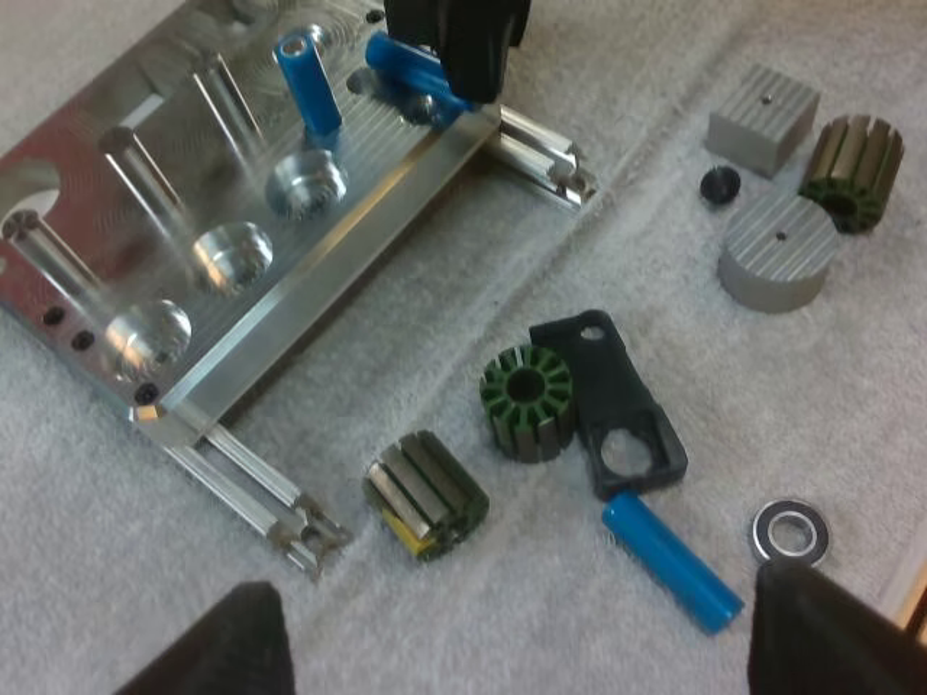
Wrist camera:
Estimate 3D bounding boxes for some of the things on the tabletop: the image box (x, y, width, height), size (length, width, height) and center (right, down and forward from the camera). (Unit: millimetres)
gray round block: [718, 190, 121, 123], [51, 46, 29], [148, -42, 417] mm
gray square block: [705, 65, 115, 113], [44, 41, 29], [155, -113, 455] mm
small black cap: [700, 167, 40, 39], [18, 15, 16], [129, -79, 448] mm

